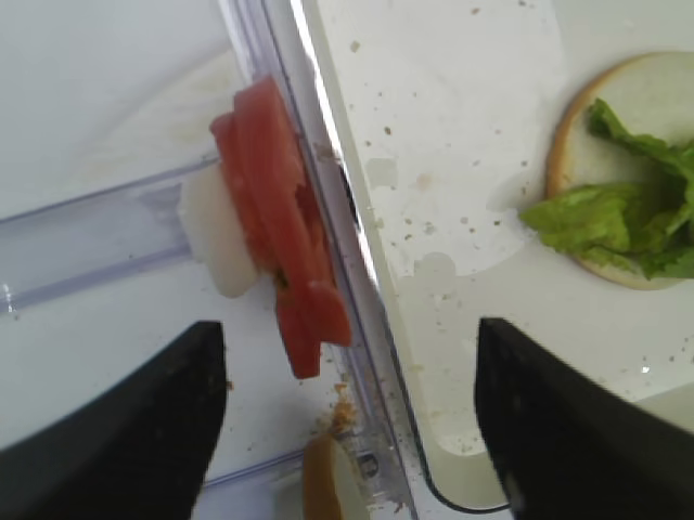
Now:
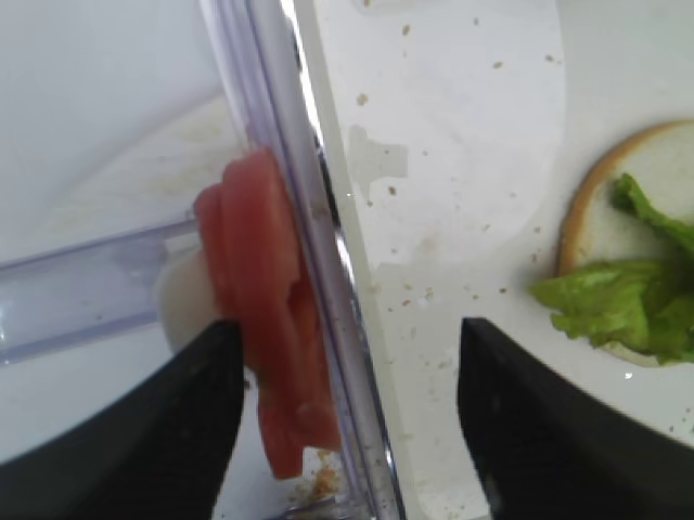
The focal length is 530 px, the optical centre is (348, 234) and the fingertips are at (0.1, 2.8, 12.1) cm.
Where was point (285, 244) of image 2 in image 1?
[291, 149]
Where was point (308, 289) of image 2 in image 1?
[316, 210]
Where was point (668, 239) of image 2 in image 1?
[642, 157]
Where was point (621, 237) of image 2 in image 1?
[602, 163]
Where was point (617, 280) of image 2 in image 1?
[599, 196]
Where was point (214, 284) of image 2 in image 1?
[230, 189]
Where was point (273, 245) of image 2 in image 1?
[281, 144]
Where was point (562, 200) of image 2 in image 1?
[545, 135]
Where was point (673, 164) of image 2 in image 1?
[644, 91]
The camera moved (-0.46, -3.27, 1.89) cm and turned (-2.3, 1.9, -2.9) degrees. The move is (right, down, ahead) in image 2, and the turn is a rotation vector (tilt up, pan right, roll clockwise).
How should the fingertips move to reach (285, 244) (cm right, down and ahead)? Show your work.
Same point in image 1: (291, 149)
Lens distortion: small
With the camera's turn undone = (291, 149) rotated by (2.3, -1.9, 2.9) degrees = (278, 123)
Shift in y = 123 - 244 = -121 px
Pixels from centre = 123 - 234 = -111 px
Depth = (focal length · move down - pixels from centre · move ahead) / shift = (530 · (-3.27) - (-111) · 1.89) / (-121) = (-1733.1 - (-209.79)) / (-121) = -1523.31 / (-121) = 12.6 cm
Right of the camera = (x - centre x) · depth / focal length = (285 - 348) · 12.6 / 530 = -1.5 cm
Down from the camera = (y - centre y) · depth / focal length = (244 - 234) · 12.6 / 530 = 0.2 cm
From the fingertips = (right, down, depth) - fingertips = (-1.5, 0.2, 12.6) - (0.1, 2.8, 12.1) = (-1.6, -2.6, 0.5) cm
Between the fingers? no
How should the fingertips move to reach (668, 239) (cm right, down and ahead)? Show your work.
Same point in image 1: (642, 157)
Lens distortion: small
With the camera's turn undone = (642, 157) rotated by (2.3, -1.9, 2.9) degrees = (625, 151)
Shift in y = 151 - 239 = -88 px
Pixels from centre = 151 - 234 = -83 px
Depth = (focal length · move down - pixels from centre · move ahead) / shift = (530 · (-3.27) - (-83) · 1.89) / (-88) = (-1733.1 - (-156.87)) / (-88) = -1576.23 / (-88) = 17.9 cm
Right of the camera ≈ 10.7 cm
Down from the camera ≈ 0.2 cm
From the fingertips = (right, down, depth) - fingertips = (10.7, 0.2, 17.9) - (0.1, 2.8, 12.1) = (10.6, -2.6, 5.8) cm
Between the fingers? no
